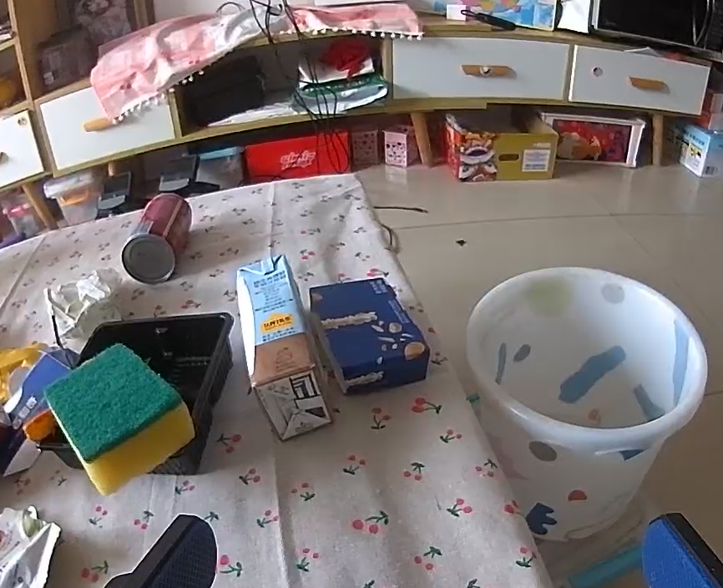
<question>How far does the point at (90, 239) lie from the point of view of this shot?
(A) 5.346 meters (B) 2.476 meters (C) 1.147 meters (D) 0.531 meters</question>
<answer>D</answer>
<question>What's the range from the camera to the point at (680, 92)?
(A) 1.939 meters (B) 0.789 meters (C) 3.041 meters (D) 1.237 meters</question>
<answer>D</answer>
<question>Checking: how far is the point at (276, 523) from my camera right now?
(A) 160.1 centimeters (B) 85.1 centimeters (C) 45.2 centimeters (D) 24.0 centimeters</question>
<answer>D</answer>
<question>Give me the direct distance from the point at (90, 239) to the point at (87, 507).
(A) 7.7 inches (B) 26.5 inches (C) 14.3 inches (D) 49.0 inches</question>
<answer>C</answer>
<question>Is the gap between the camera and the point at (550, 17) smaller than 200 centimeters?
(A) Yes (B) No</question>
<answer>A</answer>
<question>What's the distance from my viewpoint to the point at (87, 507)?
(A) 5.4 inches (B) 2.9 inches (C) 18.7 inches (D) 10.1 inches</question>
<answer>D</answer>
